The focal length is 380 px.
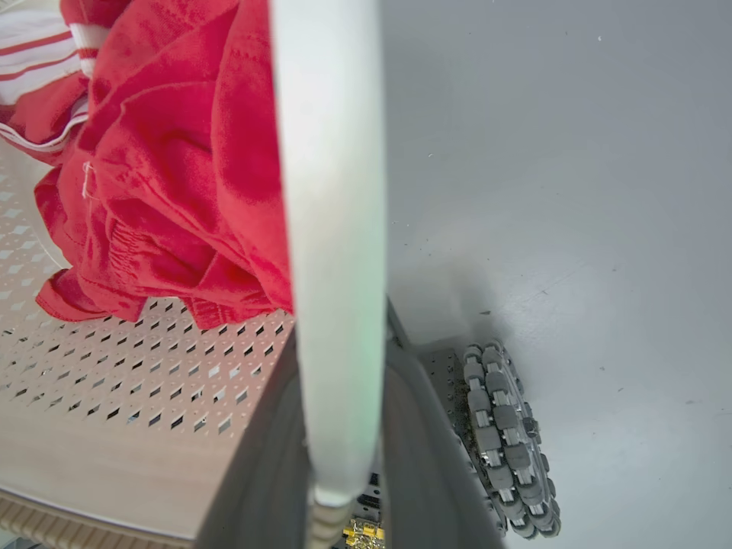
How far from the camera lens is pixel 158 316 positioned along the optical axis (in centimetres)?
23.3

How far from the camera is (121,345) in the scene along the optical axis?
221 mm

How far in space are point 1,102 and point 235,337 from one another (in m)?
0.221

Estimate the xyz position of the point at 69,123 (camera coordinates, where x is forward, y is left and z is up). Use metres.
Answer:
(0.221, 0.189, 0.096)

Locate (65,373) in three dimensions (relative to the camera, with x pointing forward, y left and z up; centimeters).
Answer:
(20.6, 17.7, -5.8)

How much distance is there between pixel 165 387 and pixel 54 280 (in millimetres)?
114

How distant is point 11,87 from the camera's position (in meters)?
0.219

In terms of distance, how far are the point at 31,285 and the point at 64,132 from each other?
4.24 inches

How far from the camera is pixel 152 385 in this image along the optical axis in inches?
7.93

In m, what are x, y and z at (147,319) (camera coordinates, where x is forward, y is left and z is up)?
(0.230, 0.140, -0.028)

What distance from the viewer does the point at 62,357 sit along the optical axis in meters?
0.214

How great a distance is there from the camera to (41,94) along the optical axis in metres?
0.217

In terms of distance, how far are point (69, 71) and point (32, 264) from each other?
13.4 cm

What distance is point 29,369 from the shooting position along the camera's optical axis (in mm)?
205

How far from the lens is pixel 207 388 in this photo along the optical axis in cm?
19.9

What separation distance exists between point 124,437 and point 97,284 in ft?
0.300

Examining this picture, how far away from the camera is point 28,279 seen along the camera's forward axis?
0.241m

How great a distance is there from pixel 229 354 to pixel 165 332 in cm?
4.9
